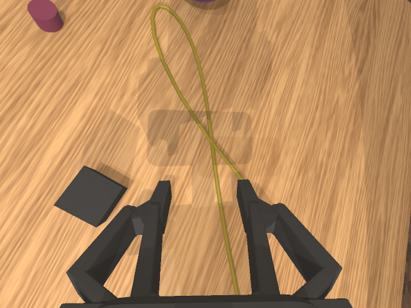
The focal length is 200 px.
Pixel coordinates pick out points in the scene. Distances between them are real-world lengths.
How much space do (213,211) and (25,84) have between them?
0.185 m

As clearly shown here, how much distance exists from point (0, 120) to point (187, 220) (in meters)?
0.162

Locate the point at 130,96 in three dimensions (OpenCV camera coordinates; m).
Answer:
(-0.067, -0.051, 0.180)

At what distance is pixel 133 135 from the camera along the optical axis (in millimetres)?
175

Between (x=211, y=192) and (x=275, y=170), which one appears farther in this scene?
(x=275, y=170)

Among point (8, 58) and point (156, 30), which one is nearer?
point (8, 58)

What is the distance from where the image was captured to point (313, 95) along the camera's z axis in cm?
23.7

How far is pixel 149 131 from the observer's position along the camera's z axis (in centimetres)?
17.9

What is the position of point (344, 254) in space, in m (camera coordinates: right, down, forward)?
(0.145, 0.104, 0.209)

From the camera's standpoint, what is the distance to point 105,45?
0.598 feet

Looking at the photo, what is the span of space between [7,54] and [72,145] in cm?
8.8

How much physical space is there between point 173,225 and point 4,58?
19.0 centimetres

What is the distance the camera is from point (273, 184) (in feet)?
0.662

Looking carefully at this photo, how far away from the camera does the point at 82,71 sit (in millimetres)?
173

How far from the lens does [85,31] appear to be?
18.0 cm

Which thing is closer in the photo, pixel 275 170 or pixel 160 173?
pixel 160 173

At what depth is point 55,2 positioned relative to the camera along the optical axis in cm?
17.8

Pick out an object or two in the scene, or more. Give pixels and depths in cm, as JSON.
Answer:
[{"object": "block", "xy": [91, 196], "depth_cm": 13.2}, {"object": "cap", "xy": [45, 15], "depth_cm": 16.1}]
